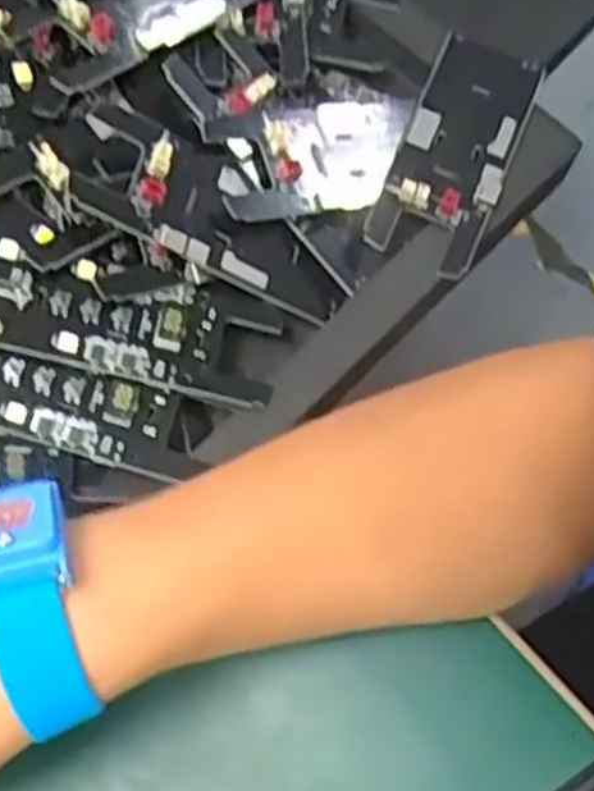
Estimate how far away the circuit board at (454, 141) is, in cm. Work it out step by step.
Edges: (473, 41), (382, 252)
Actual span ≈ 8.6 cm
Apparent span = √((473 − 382)² + (252 − 41)²) = 230 px
Focal length ≈ 1010 px
Distance = focal length × actual span / apparent span = 1010 × 8.6 / 230 = 37.8 cm
